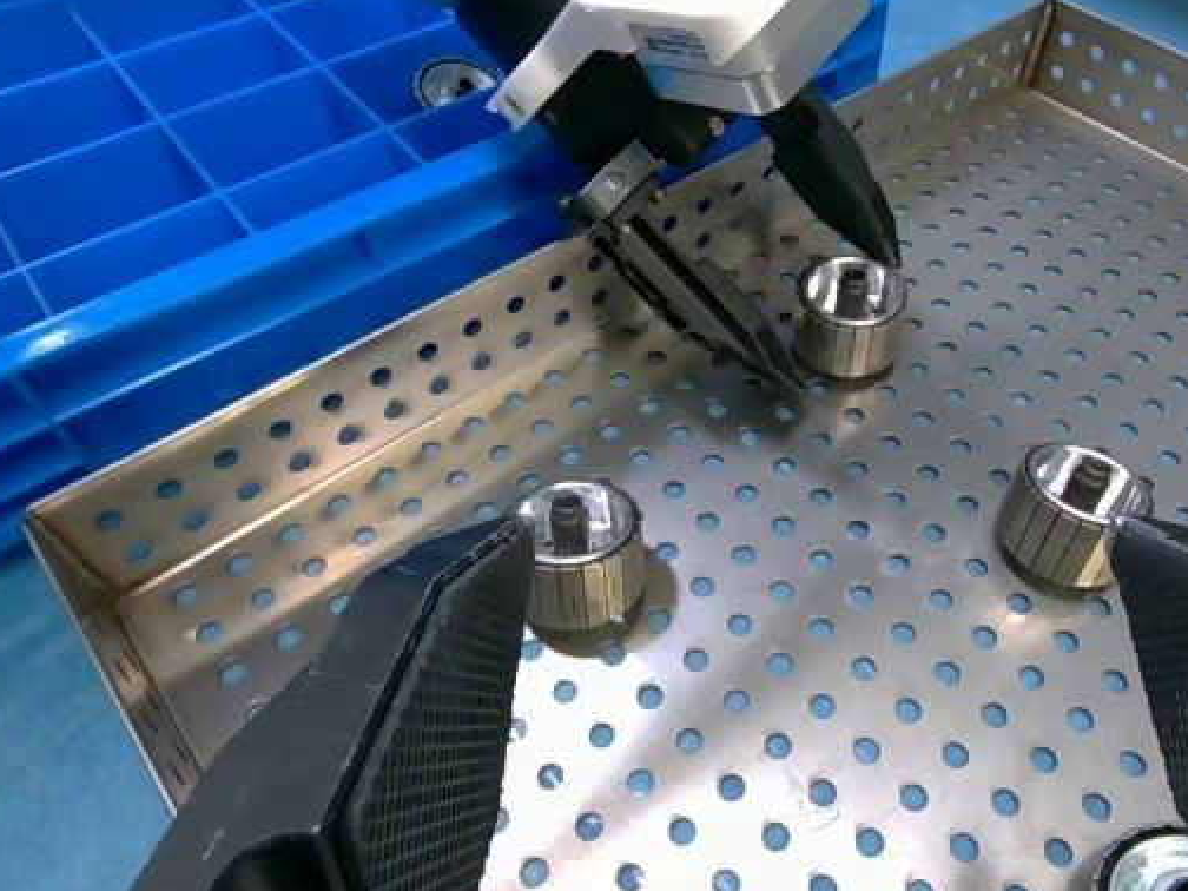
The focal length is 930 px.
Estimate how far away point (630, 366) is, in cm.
29.2
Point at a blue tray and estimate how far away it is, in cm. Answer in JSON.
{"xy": [286, 196], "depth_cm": 29.6}
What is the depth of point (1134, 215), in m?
0.342
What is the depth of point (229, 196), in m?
0.283
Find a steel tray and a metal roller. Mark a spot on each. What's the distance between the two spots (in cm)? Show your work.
Steel tray: at (847, 746), depth: about 21.8 cm
Metal roller: at (1066, 498), depth: about 23.3 cm
Gap across the image: about 8.2 cm
Depth gap = 23.3 - 21.8 = 1.5 cm
Distance = sqrt(gap across the image^2 + depth gap^2) = sqrt(8.2^2 + 1.5^2) = 8.3 cm
